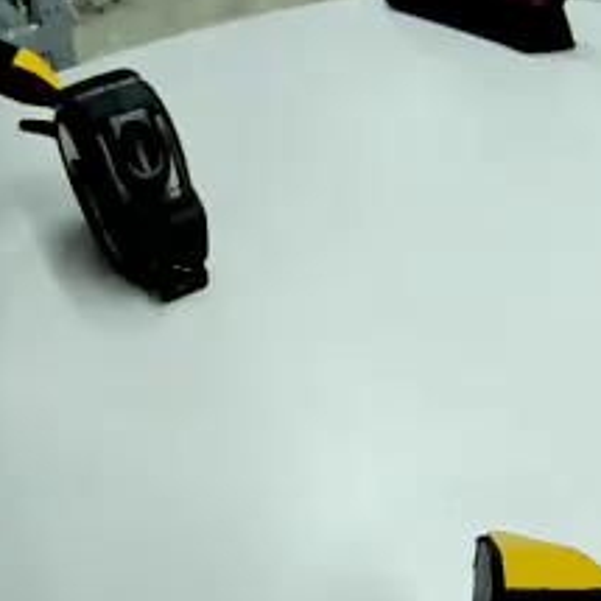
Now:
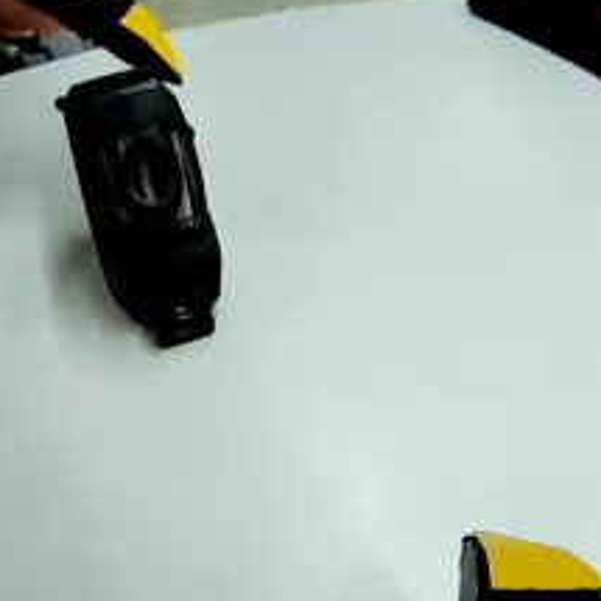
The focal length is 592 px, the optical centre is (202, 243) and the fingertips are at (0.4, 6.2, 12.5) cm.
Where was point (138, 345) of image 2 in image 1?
[143, 303]
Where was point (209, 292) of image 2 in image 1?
[199, 252]
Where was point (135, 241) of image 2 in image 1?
[133, 212]
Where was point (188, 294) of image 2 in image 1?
[182, 255]
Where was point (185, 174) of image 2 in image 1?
[171, 150]
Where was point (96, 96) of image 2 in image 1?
[82, 93]
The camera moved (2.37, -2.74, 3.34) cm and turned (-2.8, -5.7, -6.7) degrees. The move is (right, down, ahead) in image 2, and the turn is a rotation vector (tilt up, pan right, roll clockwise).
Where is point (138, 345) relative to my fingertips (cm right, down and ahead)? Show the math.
In image 1: (143, 303)
Lens distortion: small
Corrected for the turn = (143, 303) rotated by (2.8, 5.7, 6.7) degrees = (197, 270)
Parallax in y = 270 − 345 = -75 px
Pixels from centre = 270 − 243 = 27 px
Depth = (focal length × move down − pixels from centre × move ahead) ÷ parallax = (592 × (-2.74) − 27 × 3.34) ÷ (-75) = (-1622.08 − 90.18) ÷ (-75) = -1712.26 ÷ (-75) = 22.8 cm
Right of the camera = (x − centre x) × depth ÷ focal length = (138 − 202) × 22.8 ÷ 592 = -2.5 cm
Down from the camera = (y − centre y) × depth ÷ focal length = (345 − 243) × 22.8 ÷ 592 = 3.9 cm
Offset = (right, down, depth) − fingertips = (-2.5, 3.9, 22.8) − (0.4, 6.2, 12.5) = (-2.9, -2.3, 10.3) cm
Between the fingers? no
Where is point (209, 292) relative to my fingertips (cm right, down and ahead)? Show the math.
In image 1: (199, 252)
Lens distortion: small
Corrected for the turn = (199, 252) rotated by (2.8, 5.7, 6.7) degrees = (259, 226)
Parallax in y = 226 − 292 = -66 px
Pixels from centre = 226 − 243 = -17 px
Depth = (focal length × move down − pixels from centre × move ahead) ÷ parallax = (592 × (-2.74) − (-17) × 3.34) ÷ (-66) = (-1622.08 − (-56.78)) ÷ (-66) = -1565.3 ÷ (-66) = 23.7 cm
Right of the camera = (x − centre x) × depth ÷ focal length = (209 − 202) × 23.7 ÷ 592 = 0.3 cm
Down from the camera = (y − centre y) × depth ÷ focal length = (292 − 243) × 23.7 ÷ 592 = 2.0 cm
Offset = (right, down, depth) − fingertips = (0.3, 2.0, 23.7) − (0.4, 6.2, 12.5) = (-0.1, -4.2, 11.2) cm
Between the fingers? no
